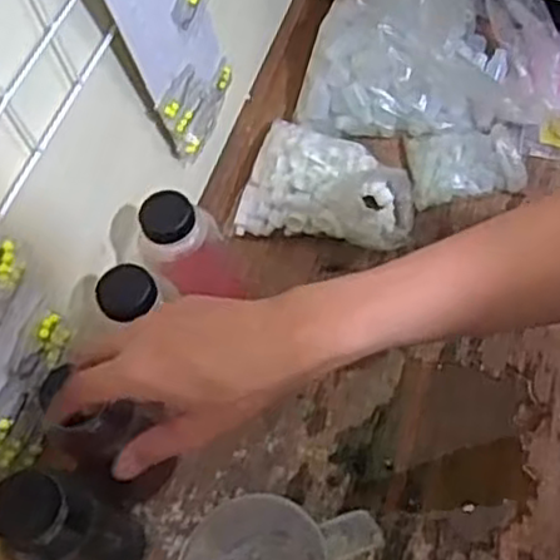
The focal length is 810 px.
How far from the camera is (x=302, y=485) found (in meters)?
0.727

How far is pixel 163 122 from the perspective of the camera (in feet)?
2.311

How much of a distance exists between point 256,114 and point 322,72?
0.101 m

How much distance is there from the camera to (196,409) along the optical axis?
479 millimetres

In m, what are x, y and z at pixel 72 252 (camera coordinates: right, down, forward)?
(-0.159, -0.025, 0.673)

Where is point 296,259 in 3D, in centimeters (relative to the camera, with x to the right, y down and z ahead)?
(1.8, -2.2, 82.0)

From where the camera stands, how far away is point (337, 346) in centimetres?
46.8

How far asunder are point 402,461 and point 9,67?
45.6cm

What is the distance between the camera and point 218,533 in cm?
71.4

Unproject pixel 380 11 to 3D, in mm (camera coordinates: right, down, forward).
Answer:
(100, -273, 796)

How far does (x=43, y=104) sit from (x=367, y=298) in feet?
0.827

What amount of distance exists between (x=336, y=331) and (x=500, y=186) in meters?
0.404

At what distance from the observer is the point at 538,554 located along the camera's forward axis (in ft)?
2.237

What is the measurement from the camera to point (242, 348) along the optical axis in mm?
476

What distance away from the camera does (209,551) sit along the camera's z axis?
0.709 m

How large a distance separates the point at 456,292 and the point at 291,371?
0.102 m

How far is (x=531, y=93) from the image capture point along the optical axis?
2.802 ft
